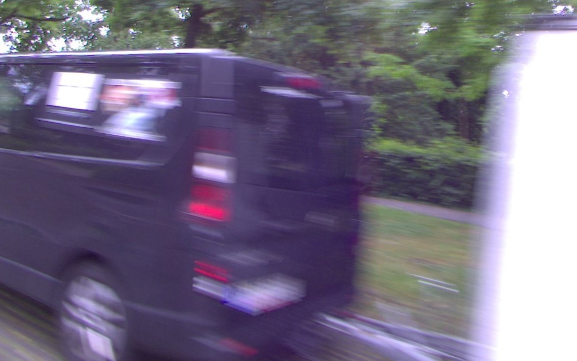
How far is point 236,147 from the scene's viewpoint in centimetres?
266

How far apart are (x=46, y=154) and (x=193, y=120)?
1.35 m

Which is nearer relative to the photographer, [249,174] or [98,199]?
[249,174]

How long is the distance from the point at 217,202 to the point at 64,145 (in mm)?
1232

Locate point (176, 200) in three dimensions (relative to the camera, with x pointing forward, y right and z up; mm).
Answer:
(2607, -568, -93)

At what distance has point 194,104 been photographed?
2.54m

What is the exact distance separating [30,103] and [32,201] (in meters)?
0.63

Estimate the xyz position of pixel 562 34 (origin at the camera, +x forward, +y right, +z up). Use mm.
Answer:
(1713, 1024, 528)

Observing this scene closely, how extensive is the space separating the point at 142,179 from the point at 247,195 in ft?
1.84

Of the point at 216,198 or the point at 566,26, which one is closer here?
the point at 566,26

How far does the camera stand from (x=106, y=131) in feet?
9.91

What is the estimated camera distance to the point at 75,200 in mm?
3069

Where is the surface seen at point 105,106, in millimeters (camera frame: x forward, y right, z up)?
(3041, -1075, 424)

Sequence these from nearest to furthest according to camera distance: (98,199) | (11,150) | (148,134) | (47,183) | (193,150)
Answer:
(193,150)
(148,134)
(98,199)
(47,183)
(11,150)

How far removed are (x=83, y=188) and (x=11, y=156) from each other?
2.96 feet

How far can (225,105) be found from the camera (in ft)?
8.38

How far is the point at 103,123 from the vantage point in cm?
304

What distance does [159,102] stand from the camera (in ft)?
9.16

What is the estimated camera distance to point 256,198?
271 cm

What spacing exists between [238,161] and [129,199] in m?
0.61

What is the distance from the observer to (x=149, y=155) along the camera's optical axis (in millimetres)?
2768

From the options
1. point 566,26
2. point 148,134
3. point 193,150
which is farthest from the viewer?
point 148,134

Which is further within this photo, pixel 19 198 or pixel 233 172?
pixel 19 198
